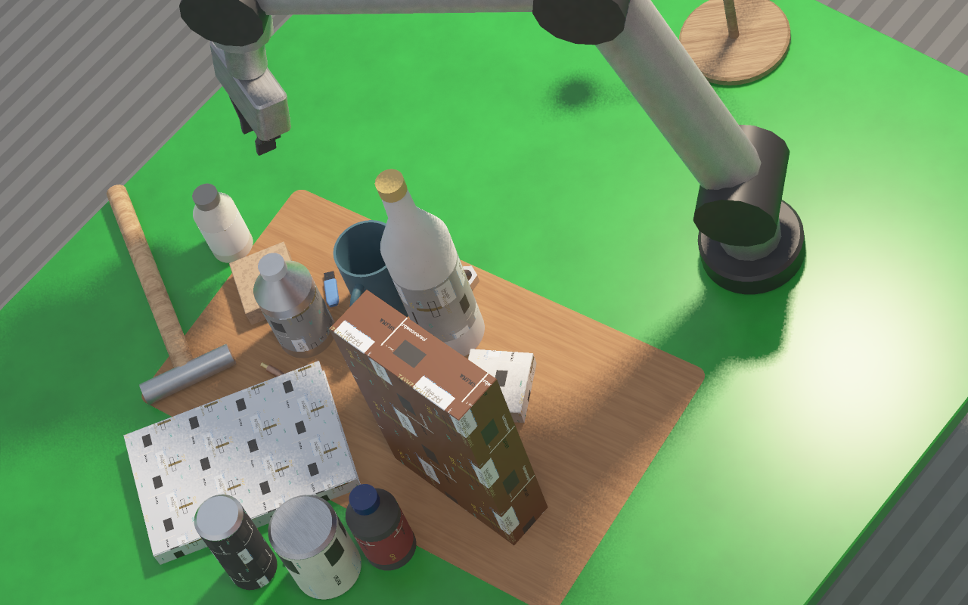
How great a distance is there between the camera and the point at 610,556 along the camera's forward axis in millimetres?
2218

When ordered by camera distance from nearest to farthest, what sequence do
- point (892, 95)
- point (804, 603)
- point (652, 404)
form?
point (804, 603), point (652, 404), point (892, 95)

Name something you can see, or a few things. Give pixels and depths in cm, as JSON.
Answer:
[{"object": "book", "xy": [240, 457], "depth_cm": 234.7}, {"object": "bottle", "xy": [380, 527], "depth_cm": 218.9}]

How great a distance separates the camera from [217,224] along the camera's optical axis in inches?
96.62

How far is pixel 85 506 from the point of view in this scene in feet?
7.814

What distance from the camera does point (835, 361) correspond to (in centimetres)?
228.6

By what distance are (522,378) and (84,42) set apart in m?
1.703

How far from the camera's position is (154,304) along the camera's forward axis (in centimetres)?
247.9

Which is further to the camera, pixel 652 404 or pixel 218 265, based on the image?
pixel 218 265

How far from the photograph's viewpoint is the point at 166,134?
3.602m

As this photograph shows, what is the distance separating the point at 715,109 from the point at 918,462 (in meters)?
0.427

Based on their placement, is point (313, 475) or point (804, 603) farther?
point (313, 475)

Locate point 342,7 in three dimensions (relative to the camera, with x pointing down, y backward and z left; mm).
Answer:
(-296, -2120, 142)

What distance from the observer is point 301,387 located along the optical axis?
2379 mm

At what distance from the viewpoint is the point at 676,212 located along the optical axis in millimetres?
2428

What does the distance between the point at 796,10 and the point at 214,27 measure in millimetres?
748

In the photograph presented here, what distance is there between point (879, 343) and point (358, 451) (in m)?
0.583

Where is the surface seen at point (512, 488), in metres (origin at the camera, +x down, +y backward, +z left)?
(0.191, -2.174, -0.029)
